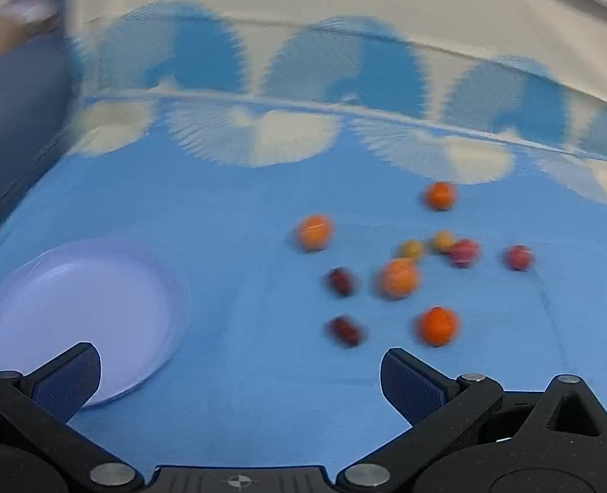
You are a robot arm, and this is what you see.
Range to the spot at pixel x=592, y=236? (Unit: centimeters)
The depth is 52.7 centimeters.
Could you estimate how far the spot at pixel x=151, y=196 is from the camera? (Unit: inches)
21.2 inches from the camera.
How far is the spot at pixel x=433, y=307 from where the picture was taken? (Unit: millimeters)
423 millimeters or so.
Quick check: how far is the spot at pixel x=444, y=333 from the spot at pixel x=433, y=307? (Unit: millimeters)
Roughly 50 millimeters.
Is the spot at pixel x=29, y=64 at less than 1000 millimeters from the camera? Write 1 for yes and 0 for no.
1
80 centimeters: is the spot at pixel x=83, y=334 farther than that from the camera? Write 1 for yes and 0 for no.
0
